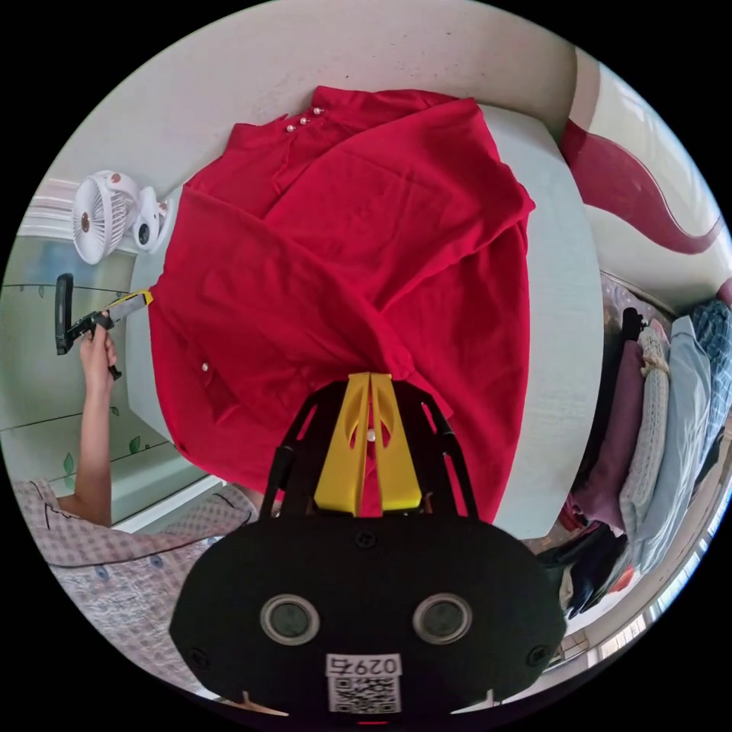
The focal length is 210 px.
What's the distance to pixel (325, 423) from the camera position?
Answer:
The depth is 3.4 inches.
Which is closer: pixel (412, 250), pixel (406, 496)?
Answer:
Pixel (406, 496) sits closer.
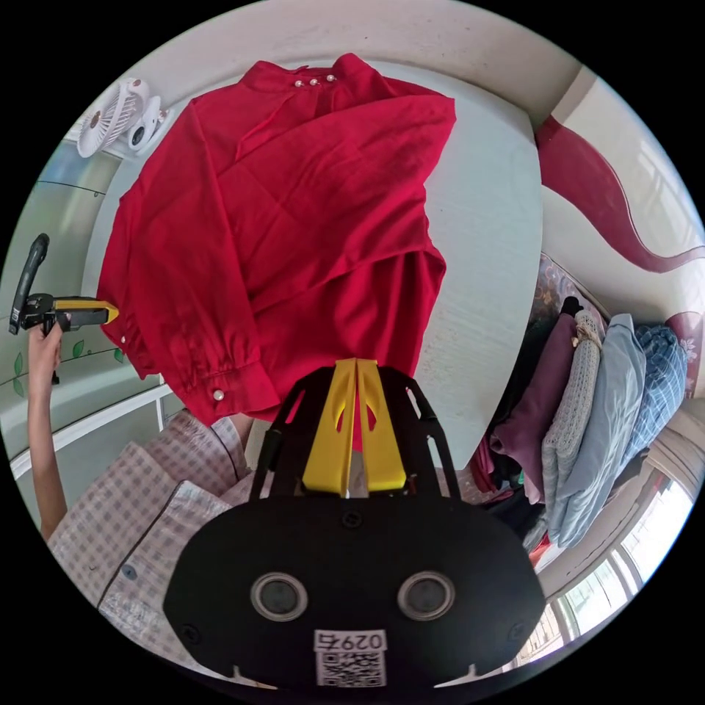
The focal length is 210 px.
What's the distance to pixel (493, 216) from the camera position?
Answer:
The depth is 6.7 inches.
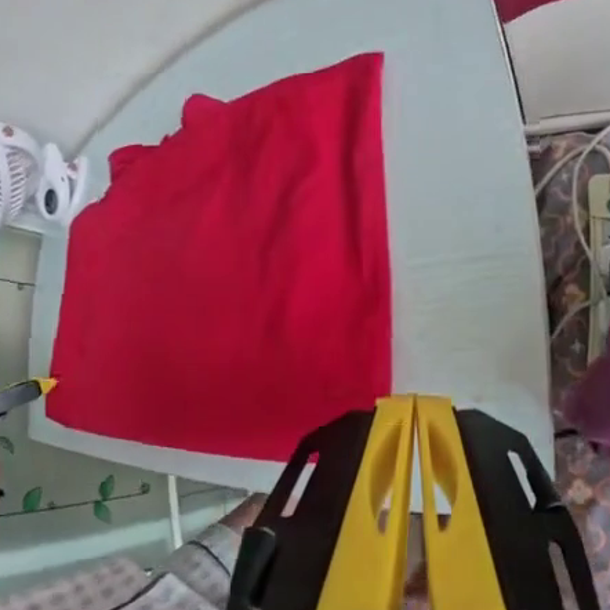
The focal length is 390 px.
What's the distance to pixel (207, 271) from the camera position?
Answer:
The depth is 14.2 inches.
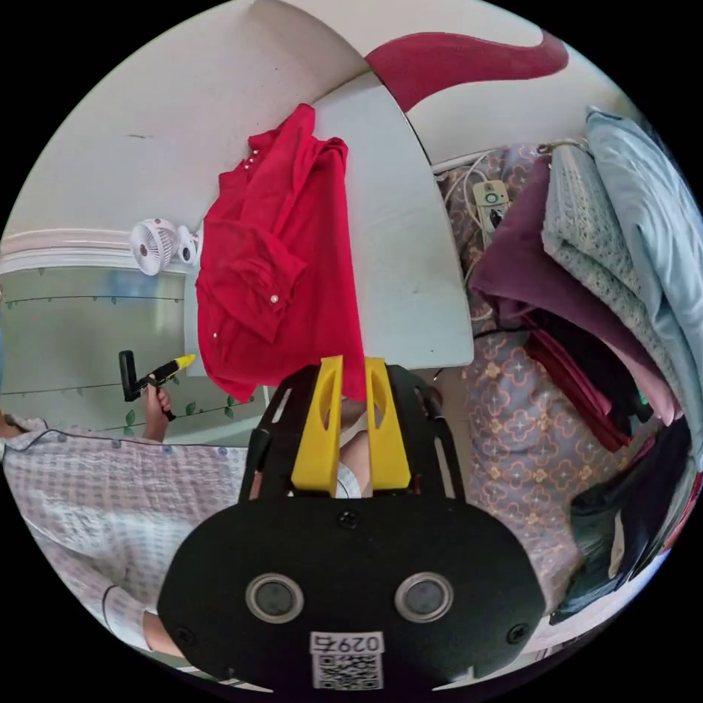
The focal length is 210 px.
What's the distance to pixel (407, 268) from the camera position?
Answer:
The depth is 7.6 inches.
